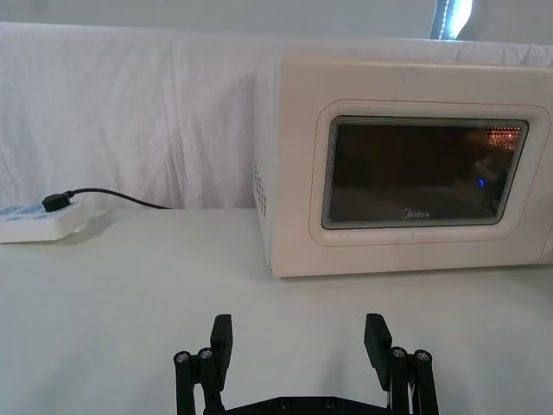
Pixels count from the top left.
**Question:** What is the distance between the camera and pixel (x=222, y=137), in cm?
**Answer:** 64.6 cm.

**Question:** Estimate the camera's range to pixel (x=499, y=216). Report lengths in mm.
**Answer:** 411 mm.

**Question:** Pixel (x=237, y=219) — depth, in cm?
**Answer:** 57.8 cm.

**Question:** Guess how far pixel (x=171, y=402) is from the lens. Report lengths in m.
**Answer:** 0.260 m.

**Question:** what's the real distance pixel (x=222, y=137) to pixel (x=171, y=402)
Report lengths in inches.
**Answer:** 18.8 in.

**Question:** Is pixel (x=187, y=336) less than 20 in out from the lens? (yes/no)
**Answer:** Yes.

